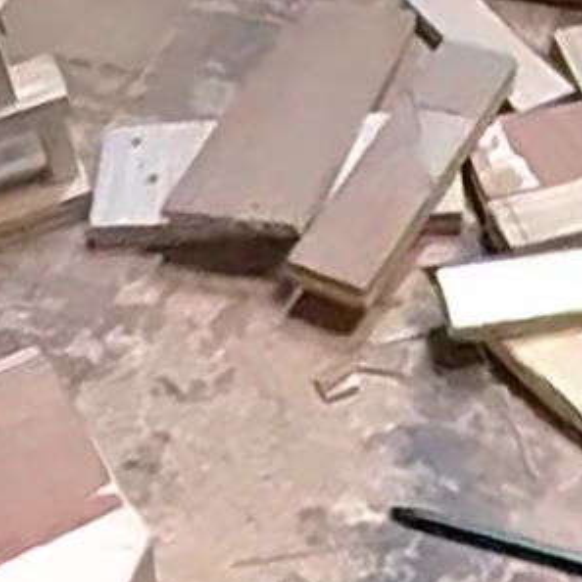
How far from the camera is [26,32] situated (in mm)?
776

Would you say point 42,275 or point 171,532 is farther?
point 42,275

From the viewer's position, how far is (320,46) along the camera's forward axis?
0.75 m

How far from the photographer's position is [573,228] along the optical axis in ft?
2.05

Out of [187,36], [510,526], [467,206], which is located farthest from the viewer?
[187,36]

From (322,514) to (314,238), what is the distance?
12.7 centimetres

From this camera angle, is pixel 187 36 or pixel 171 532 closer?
pixel 171 532

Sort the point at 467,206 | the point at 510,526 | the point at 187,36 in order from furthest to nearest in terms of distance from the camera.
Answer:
the point at 187,36 → the point at 467,206 → the point at 510,526

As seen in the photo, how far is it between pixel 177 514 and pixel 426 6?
33.3 centimetres

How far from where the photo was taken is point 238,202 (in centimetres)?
63.6

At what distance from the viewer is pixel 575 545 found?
554 millimetres

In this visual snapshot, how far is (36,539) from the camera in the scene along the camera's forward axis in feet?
1.49

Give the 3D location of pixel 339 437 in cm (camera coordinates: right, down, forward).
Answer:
(2.2, 6.6, 59.6)

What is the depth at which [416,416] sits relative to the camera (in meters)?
0.60

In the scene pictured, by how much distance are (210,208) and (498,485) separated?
19.0 centimetres

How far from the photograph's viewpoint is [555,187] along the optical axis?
2.113ft

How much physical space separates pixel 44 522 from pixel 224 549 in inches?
5.17

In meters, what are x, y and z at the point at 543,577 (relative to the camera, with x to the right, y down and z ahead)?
(0.104, 0.118, 0.548)

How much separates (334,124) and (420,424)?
0.576 ft

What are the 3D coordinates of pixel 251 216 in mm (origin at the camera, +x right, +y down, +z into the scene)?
(-19, -36, 631)

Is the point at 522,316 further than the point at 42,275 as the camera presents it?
No

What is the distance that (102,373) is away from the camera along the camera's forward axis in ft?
2.07

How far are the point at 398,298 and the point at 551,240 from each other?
7.9 centimetres
